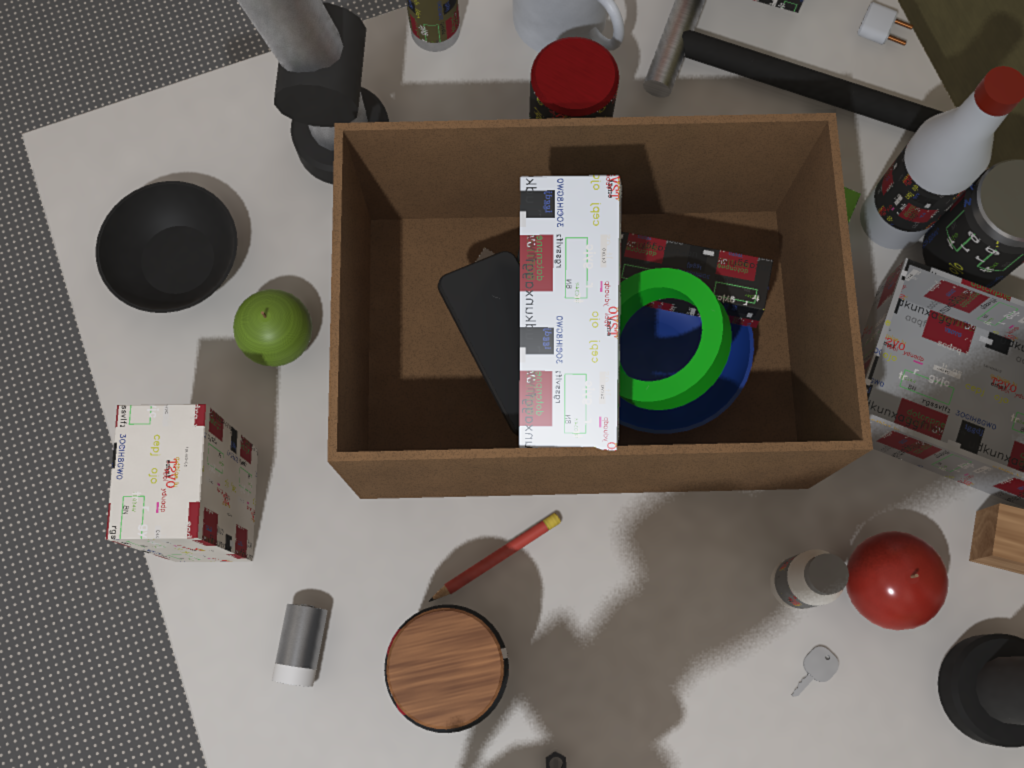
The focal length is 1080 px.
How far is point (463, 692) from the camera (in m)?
0.744
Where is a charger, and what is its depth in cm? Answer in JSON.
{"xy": [881, 24], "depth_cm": 101.4}
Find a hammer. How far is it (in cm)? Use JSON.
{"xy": [769, 72], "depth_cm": 99.3}
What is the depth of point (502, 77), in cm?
101.7
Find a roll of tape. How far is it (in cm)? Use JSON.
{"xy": [707, 352], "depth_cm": 79.9}
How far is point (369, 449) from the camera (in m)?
0.922
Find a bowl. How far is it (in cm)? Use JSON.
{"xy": [166, 247], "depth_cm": 96.8}
